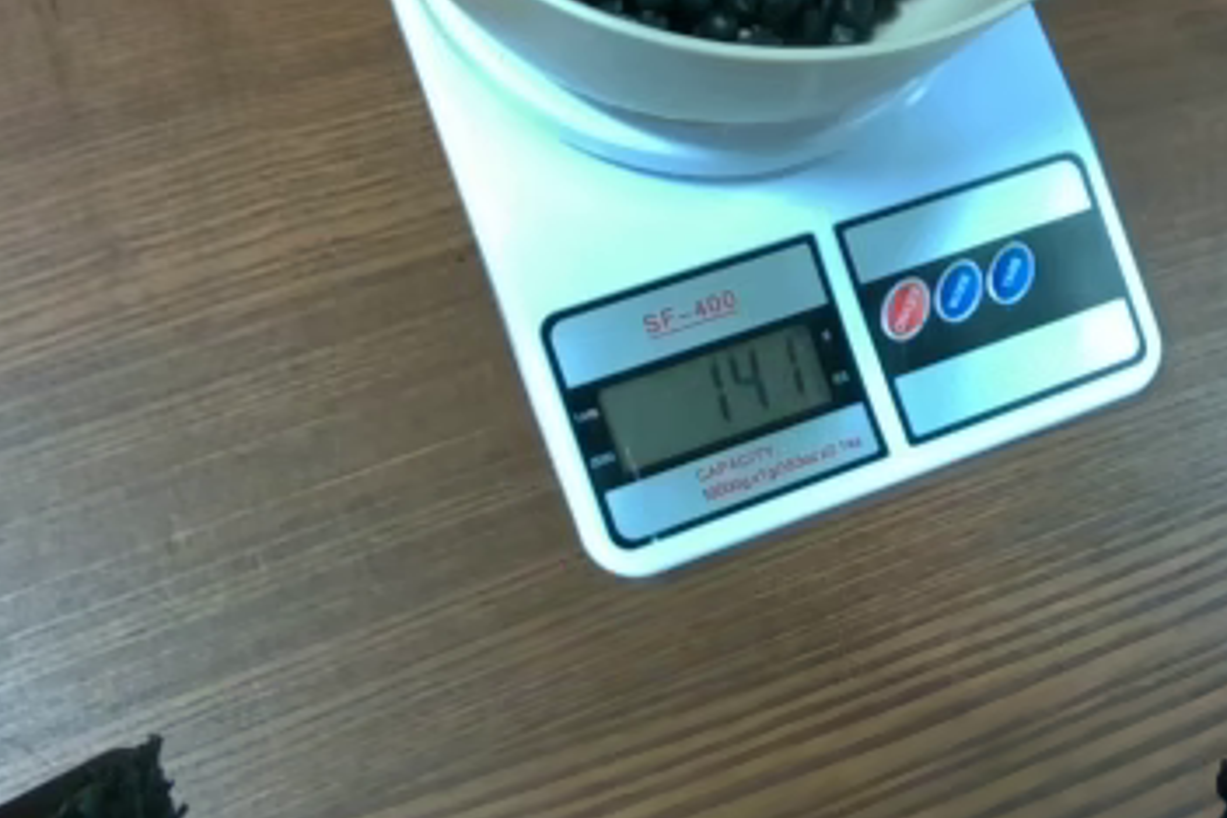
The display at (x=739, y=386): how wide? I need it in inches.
0.8 in
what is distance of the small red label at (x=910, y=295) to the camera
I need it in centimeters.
27.2 cm
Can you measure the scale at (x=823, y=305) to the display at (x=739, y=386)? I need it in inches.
1.1 in
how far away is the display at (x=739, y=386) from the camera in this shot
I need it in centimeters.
26.3 cm
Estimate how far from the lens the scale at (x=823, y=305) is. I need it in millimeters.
267 mm
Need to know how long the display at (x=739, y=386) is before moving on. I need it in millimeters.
50 mm
